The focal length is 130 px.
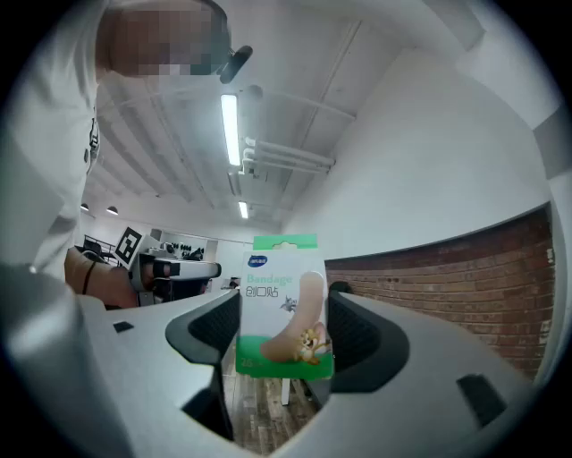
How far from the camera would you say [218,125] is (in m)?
1.833

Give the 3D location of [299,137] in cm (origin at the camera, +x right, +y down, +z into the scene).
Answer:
(21.6, -145.5, 197.2)

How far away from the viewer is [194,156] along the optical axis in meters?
2.491

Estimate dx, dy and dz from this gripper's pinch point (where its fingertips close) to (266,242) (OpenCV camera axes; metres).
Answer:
(-0.011, -0.038, 0.011)

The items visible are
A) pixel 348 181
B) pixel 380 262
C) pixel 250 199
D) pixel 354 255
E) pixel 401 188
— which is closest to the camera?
pixel 401 188

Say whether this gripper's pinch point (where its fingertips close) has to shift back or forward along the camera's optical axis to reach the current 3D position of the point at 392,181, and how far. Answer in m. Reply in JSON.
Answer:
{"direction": "forward", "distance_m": 0.776}

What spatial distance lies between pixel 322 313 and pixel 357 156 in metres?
1.750

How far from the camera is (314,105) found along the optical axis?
50.61 inches

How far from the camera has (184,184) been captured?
3561 millimetres

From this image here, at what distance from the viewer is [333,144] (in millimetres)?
1907

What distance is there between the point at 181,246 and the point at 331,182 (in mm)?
6159

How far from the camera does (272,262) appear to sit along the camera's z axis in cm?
10.1

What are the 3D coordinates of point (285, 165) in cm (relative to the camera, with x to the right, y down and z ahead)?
(-1.8, -94.6, 201.6)

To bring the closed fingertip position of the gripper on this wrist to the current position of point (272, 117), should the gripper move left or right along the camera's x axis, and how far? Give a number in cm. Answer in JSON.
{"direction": "left", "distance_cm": 20.8}

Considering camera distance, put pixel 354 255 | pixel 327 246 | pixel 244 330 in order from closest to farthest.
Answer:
pixel 244 330 → pixel 354 255 → pixel 327 246

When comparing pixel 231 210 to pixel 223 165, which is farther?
pixel 231 210

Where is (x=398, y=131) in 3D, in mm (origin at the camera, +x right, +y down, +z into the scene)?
(930, -791, 785)

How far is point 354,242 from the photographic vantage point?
129.6 centimetres

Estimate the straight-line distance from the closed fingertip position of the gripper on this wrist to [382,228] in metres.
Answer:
1.160

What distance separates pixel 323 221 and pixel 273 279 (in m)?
2.091

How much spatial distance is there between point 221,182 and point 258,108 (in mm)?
2463

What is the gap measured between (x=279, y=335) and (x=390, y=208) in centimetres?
118.0

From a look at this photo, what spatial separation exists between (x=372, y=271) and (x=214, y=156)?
133.17 inches

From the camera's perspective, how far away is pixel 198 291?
0.195 meters

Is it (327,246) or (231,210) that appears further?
(231,210)

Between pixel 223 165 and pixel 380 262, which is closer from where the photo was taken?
pixel 380 262

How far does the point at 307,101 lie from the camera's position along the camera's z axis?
1.253m
